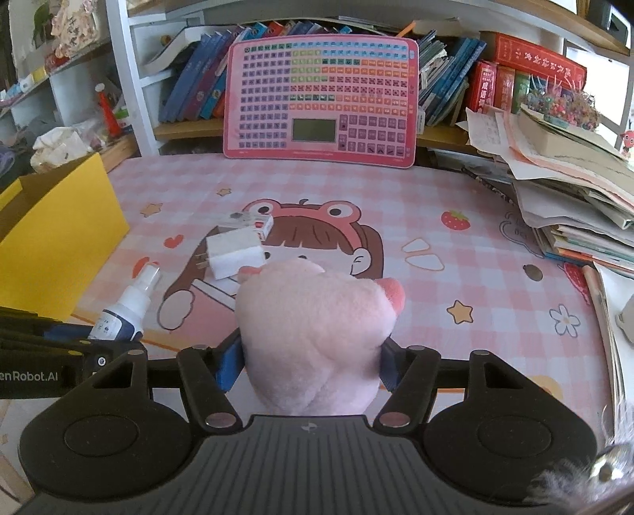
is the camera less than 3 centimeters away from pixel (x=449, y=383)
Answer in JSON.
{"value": false}

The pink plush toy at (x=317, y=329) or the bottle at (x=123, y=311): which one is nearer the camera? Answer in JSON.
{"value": "pink plush toy"}

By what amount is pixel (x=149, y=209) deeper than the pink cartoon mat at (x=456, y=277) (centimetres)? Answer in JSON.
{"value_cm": 12.2}

